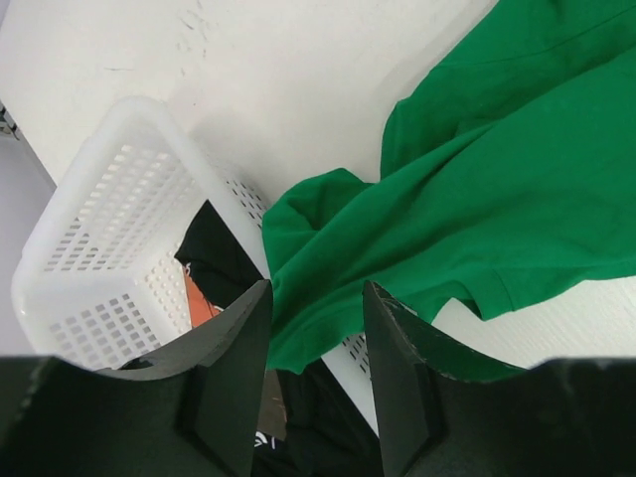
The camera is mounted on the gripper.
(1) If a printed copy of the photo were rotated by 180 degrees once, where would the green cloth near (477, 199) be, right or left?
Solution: Left
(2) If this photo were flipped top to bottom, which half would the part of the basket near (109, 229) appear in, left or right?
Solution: Left
